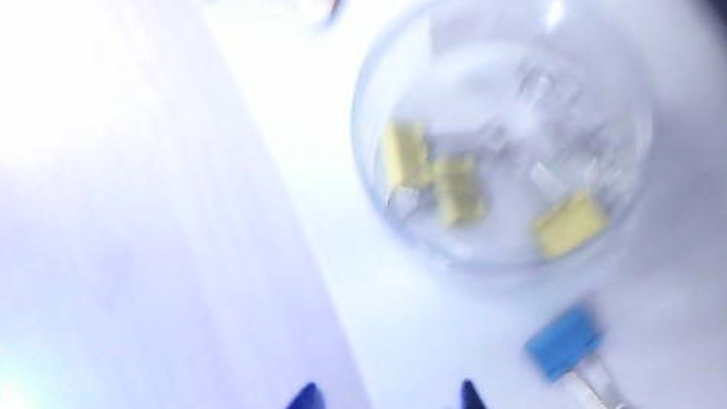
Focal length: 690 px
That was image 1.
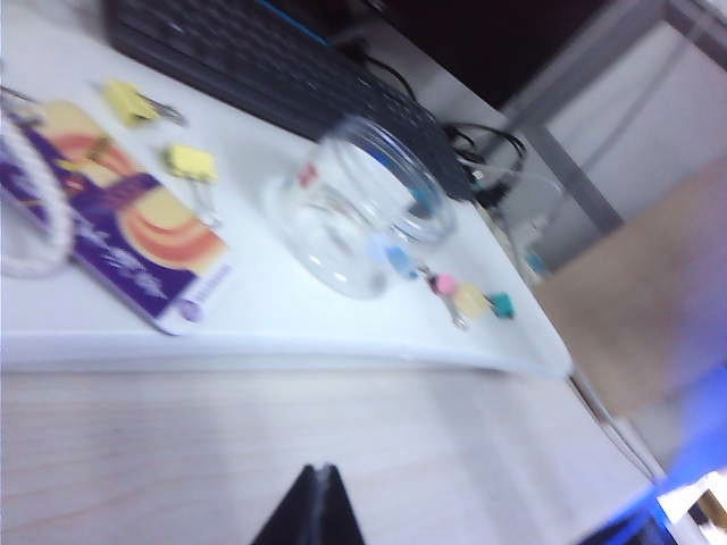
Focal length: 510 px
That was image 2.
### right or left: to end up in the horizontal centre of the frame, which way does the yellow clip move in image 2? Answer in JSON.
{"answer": "right"}

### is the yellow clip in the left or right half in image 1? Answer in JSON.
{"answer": "right"}

